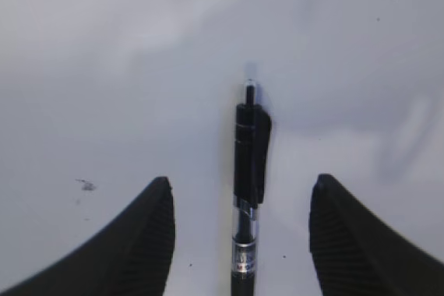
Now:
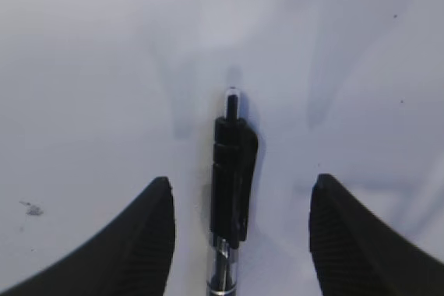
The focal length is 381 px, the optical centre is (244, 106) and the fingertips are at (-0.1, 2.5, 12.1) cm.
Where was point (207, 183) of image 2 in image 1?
[231, 156]
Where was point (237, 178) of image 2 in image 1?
[255, 152]
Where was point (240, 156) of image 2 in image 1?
[256, 134]
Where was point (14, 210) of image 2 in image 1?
[71, 186]
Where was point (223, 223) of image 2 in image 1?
[244, 189]
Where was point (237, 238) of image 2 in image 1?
[256, 201]
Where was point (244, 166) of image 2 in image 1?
[259, 142]
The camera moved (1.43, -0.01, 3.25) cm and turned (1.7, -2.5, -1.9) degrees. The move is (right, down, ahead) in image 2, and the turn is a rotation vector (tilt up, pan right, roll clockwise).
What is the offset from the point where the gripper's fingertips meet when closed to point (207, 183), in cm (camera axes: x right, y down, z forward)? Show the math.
In image 1: (231, 156)
Lens distortion: small
Without the rotation = (231, 156) rotated by (-1.7, 2.5, 1.9) degrees = (246, 167)
Shift in x = 246 - 207 = 39 px
Pixels from centre = 246 - 244 = 2 px
Depth = (focal length * move right - pixels from centre * move ahead) / shift = (381 * 1.43 - 2 * 3.25) / 39 = (544.83 - 6.5) / 39 = 538.33 / 39 = 13.8 cm
Right of the camera = (x - centre x) * depth / focal length = (207 - 244) * 13.8 / 381 = -1.3 cm
Down from the camera = (y - centre y) * depth / focal length = (183 - 106) * 13.8 / 381 = 2.8 cm
From the fingertips = (right, down, depth) - fingertips = (-1.3, 2.8, 13.8) - (-0.1, 2.5, 12.1) = (-1.2, 0.3, 1.7) cm
Between the fingers? maybe
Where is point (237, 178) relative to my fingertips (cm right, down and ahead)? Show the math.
In image 1: (255, 152)
Lens distortion: small
Without the rotation = (255, 152) rotated by (-1.7, 2.5, 1.9) degrees = (270, 164)
Shift in x = 270 - 237 = 33 px
Pixels from centre = 270 - 244 = 26 px
Depth = (focal length * move right - pixels from centre * move ahead) / shift = (381 * 1.43 - 26 * 3.25) / 33 = (544.83 - 84.5) / 33 = 460.33 / 33 = 13.9 cm
Right of the camera = (x - centre x) * depth / focal length = (237 - 244) * 13.9 / 381 = -0.3 cm
Down from the camera = (y - centre y) * depth / focal length = (178 - 106) * 13.9 / 381 = 2.6 cm
From the fingertips = (right, down, depth) - fingertips = (-0.3, 2.6, 13.9) - (-0.1, 2.5, 12.1) = (-0.2, 0.1, 1.8) cm
Between the fingers? no
